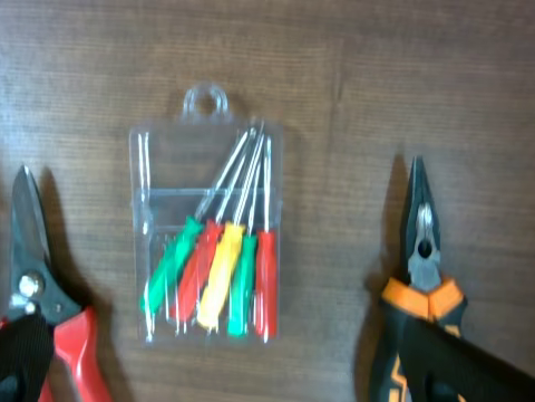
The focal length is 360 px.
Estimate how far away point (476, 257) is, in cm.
19.4
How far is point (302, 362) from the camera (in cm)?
20.3
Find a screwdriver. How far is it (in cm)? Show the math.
Pixel: (231, 243)
Opposite edges: (205, 326), (262, 134)
Size in the image = sqrt((262 - 205)**2 + (326 - 134)**2) = 200 px
Real size ~ 10.1 cm
Depth = focal length * real size / size in the image = 360 * 10.1 / 200 = 18.2 cm
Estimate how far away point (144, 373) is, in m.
0.20
